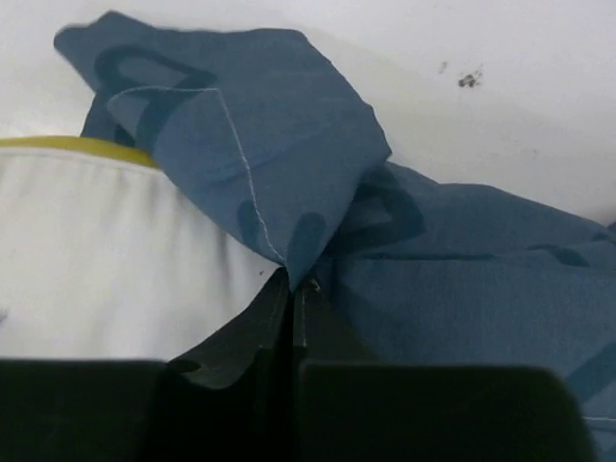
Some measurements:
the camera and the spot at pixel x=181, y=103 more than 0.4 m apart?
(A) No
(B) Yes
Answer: A
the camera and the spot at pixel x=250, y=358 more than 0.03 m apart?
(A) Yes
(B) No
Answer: A
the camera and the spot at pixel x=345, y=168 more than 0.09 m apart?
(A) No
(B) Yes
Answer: B
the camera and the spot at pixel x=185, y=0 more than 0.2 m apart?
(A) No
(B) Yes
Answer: B
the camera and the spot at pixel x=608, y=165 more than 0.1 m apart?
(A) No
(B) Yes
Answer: B
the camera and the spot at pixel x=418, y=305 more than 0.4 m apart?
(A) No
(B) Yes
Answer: A
